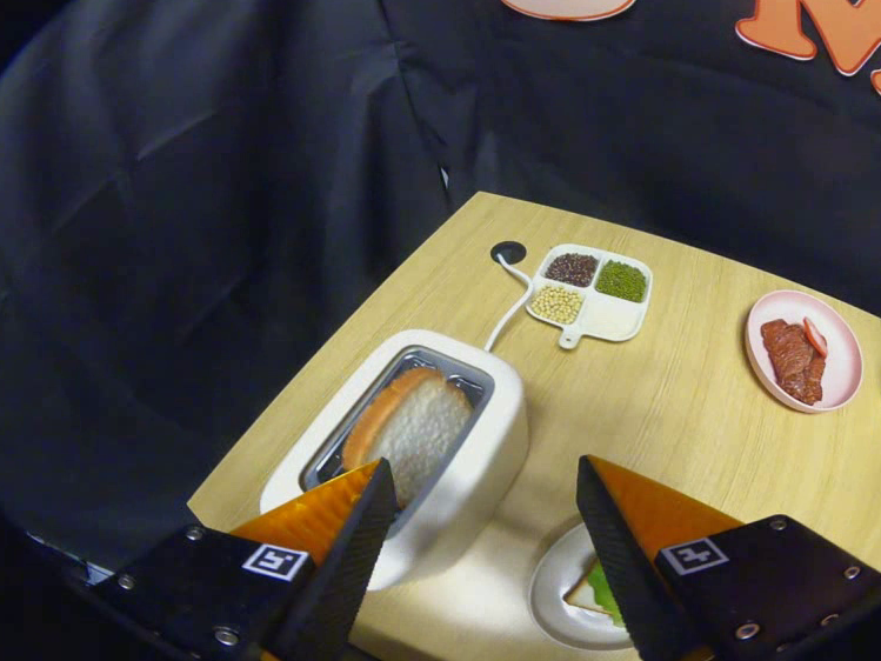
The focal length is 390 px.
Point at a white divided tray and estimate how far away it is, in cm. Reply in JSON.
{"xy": [635, 324], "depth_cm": 45.3}
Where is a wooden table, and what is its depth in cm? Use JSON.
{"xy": [687, 425], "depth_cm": 36.7}
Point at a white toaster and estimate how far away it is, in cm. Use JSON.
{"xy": [458, 471], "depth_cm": 21.3}
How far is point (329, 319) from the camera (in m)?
0.915
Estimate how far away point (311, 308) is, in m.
0.852
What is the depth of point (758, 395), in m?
0.371
